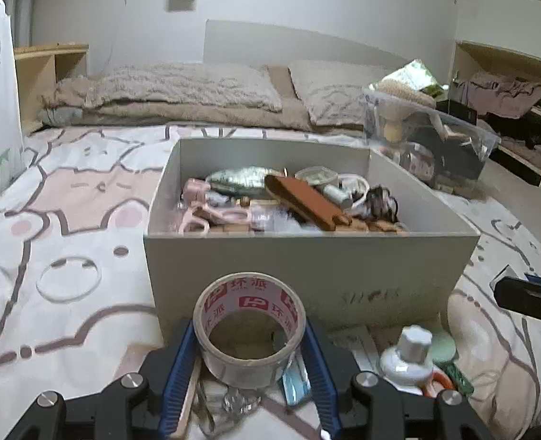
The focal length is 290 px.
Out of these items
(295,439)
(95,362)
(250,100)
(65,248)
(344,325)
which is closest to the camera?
(295,439)

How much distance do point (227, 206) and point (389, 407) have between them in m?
0.266

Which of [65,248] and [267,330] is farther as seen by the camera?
[65,248]

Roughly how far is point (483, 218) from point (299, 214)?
563mm

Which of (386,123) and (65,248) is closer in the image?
(65,248)

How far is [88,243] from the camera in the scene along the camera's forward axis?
1.078 ft

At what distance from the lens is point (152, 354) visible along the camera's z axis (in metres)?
0.086

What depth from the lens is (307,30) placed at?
1.182m

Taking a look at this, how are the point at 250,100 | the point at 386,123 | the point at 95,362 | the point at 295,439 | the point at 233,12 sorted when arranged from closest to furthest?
the point at 295,439, the point at 95,362, the point at 386,123, the point at 250,100, the point at 233,12

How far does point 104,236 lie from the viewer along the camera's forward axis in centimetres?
34.9

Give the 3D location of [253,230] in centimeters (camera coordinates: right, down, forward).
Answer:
(-1.6, 1.0, 26.7)

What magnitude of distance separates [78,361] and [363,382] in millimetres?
229

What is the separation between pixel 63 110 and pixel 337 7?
127.4 cm

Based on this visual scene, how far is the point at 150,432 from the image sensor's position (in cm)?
5.6

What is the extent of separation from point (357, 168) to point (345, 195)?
13.4cm

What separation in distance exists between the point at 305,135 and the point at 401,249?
69.4 cm

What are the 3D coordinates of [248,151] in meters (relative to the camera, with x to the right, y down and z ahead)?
(-0.031, -0.101, 0.422)

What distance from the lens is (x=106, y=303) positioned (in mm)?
251

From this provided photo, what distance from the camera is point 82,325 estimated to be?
0.218m

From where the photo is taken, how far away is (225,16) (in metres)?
1.093

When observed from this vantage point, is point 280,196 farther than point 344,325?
Yes

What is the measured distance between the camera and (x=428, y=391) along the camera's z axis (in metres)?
0.194

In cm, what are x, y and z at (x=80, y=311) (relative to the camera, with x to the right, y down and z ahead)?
(-18.6, 8.6, 23.2)
